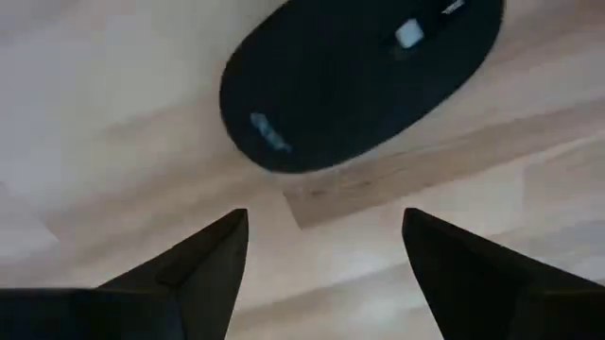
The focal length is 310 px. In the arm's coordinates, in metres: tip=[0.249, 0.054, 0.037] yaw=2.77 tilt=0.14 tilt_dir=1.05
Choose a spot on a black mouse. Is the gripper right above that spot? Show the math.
Black mouse: at (359, 80)
Where the gripper would land: (325, 175)
Error right in the image ≈ 0.010 m
Error up in the image ≈ 0.045 m
Image right, in the arm's axes = (cos(yaw), sin(yaw)) = (cos(2.77), sin(2.77)) = (-0.932, 0.363)
Image up, in the arm's axes = (-sin(yaw), cos(yaw)) = (-0.363, -0.932)
Move = error right × image right + error up × image up = 0.010 × (-0.932, 0.363) + 0.045 × (-0.363, -0.932) = (-0.026, -0.038) m
New position = tip + move = (0.249, 0.054) + (-0.026, -0.038) = (0.223, 0.016) m
Length of the move = √((-0.026)² + (-0.038)²) = 0.046 m
Lined up (within 0.02 m)? 0.046 ≥ 0.02, so no
